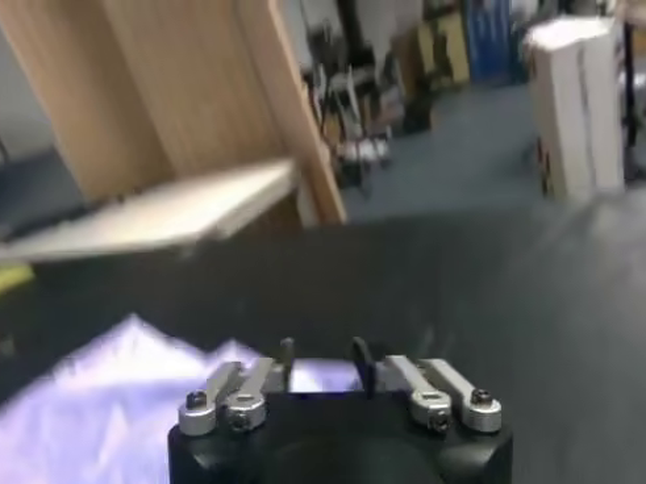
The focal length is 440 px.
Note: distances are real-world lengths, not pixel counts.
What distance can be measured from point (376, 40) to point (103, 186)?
19.510 ft

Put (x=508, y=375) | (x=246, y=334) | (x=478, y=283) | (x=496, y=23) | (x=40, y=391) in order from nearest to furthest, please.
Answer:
(x=508, y=375)
(x=40, y=391)
(x=478, y=283)
(x=246, y=334)
(x=496, y=23)

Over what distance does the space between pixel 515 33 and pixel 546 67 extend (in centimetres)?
624.7

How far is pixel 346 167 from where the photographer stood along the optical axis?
3990mm

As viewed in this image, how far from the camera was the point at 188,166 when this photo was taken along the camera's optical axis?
172.9 cm

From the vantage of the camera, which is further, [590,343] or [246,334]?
[246,334]

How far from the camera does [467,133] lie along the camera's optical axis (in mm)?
4280

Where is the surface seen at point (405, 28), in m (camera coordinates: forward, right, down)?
(6.750, 1.268, -3.285)

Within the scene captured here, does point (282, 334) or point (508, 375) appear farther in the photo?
point (282, 334)

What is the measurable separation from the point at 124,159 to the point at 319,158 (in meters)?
1.242

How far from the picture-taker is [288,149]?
60.07 inches

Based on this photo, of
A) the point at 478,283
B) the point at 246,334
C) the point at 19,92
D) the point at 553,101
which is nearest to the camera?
the point at 478,283

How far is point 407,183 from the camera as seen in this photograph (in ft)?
11.368

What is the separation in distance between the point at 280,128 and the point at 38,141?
106.09 inches

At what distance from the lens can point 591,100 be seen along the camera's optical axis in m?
0.949

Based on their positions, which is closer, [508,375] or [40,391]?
[508,375]

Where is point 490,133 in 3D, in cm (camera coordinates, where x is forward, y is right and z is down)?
(401.6, 151.6, -98.6)

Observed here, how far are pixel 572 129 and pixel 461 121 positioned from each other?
410.9cm

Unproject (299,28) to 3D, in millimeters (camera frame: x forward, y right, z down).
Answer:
(6415, -355, -3153)

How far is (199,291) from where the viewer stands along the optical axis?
1.794 ft

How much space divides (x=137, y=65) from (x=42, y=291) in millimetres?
1112

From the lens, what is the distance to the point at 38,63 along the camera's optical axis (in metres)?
1.873

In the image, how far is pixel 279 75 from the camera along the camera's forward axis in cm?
118.9
